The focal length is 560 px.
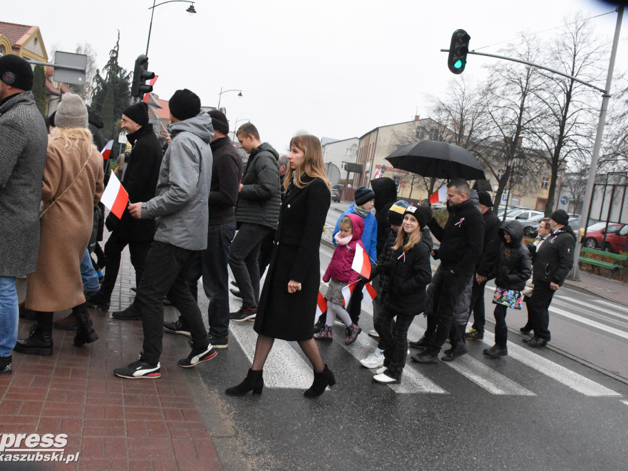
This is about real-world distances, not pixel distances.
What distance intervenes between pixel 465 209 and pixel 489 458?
2597 mm

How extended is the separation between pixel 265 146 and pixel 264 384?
2609 millimetres

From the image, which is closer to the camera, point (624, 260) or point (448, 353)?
point (448, 353)

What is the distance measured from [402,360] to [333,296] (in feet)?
4.04

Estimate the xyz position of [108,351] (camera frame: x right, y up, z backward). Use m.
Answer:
(-1.71, -0.96, -4.65)

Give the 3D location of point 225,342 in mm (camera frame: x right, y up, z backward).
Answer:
(-833, -1012, -5288)

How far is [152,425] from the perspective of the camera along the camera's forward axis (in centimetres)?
346

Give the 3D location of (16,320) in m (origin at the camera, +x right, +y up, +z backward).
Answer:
(-2.04, -0.58, -3.86)

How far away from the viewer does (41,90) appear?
48.9 metres

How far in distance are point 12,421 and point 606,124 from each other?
83.1 feet

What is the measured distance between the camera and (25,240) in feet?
12.4

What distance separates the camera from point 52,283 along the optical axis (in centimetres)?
407

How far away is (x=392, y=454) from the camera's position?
12.2 feet

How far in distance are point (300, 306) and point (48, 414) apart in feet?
5.79

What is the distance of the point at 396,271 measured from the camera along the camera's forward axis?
5.07m

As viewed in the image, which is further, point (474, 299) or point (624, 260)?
point (624, 260)

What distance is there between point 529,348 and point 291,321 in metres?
4.42

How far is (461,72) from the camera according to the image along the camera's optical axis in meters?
13.4

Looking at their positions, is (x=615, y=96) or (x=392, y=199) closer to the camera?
(x=392, y=199)

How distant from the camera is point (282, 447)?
3581 mm

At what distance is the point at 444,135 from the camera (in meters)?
39.8

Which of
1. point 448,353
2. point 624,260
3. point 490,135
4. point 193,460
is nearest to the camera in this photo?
point 193,460

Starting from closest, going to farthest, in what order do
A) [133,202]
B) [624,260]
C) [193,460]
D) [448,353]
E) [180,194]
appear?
[193,460], [180,194], [133,202], [448,353], [624,260]
